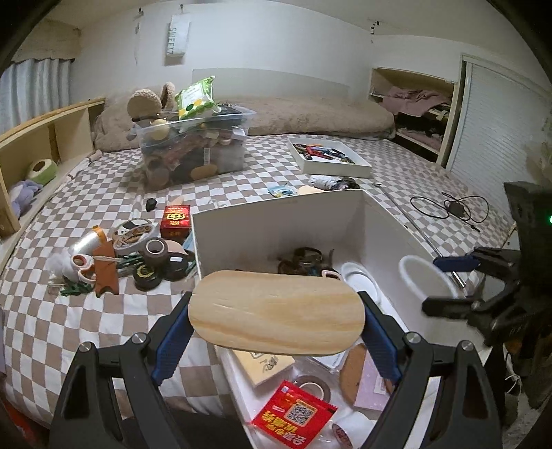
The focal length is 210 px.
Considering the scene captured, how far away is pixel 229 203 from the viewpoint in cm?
50.2

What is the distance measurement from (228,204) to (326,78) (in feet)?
4.667

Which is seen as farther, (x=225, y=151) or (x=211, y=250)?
(x=225, y=151)

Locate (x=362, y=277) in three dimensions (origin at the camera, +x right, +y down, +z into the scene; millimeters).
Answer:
(148, 67, 330)

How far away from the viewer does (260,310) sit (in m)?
0.090

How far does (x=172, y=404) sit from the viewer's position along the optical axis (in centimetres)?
16.2

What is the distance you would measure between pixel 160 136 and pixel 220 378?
0.563 meters

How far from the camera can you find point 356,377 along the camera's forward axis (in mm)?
195

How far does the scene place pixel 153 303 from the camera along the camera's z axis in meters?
0.259

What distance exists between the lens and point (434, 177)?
853mm

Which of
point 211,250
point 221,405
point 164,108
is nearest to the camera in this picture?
point 221,405

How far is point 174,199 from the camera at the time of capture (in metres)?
0.511

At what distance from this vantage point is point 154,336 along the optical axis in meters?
0.072

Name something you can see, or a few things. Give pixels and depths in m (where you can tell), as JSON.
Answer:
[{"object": "white rectangular box", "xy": [276, 220], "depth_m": 0.291}, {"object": "checked bedspread", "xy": [86, 321]}]

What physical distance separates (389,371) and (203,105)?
606 millimetres

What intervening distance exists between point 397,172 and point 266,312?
974mm

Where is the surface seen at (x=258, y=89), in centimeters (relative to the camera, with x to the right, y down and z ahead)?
(-10.5, -97.9, 116.4)

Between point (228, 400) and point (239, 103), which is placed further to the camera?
point (239, 103)
